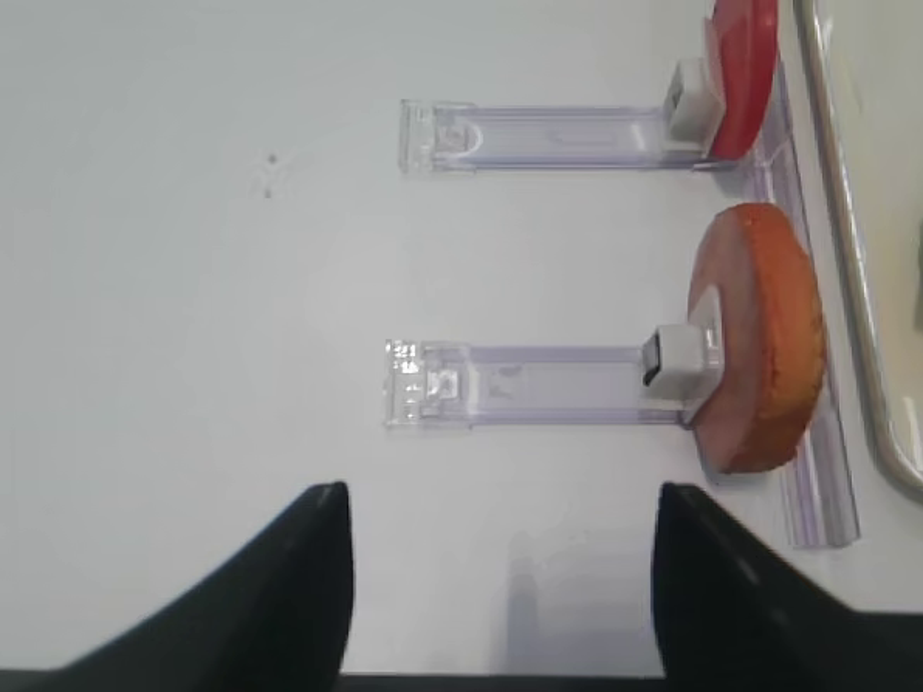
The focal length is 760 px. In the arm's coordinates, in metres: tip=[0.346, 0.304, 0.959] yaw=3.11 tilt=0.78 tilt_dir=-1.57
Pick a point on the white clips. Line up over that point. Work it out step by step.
White clips: at (680, 355)
Going straight down, the gripper lands at: (513, 604)
Gap right in the image ≈ 0.062 m
Gap up in the image ≈ 0.081 m
Image right, in the arm's axes = (cos(yaw), sin(yaw)) = (cos(3.11), sin(3.11)) = (-1.000, 0.032)
Image up, in the arm's axes = (-sin(yaw), cos(yaw)) = (-0.032, -1.000)
Move = gap right × image right + gap up × image up = 0.062 × (-1.000, 0.032) + 0.081 × (-0.032, -1.000) = (-0.065, -0.079) m
Goal = tip + move = (0.346, 0.304) + (-0.065, -0.079) = (0.281, 0.225) m
Length of the move = √((-0.065)² + (-0.079)²) = 0.102 m
Lined up already (within 0.02 m)? 0.102 ≥ 0.02, so no
